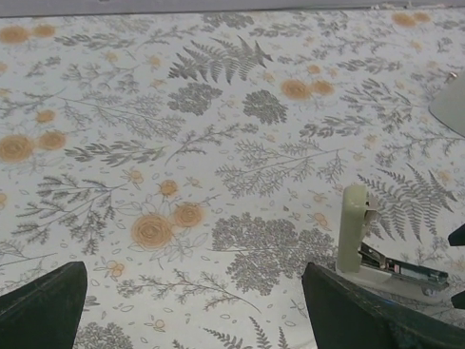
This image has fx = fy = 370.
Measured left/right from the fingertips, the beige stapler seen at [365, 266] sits 15 cm to the right.
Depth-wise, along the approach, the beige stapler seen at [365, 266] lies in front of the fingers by 11 cm.
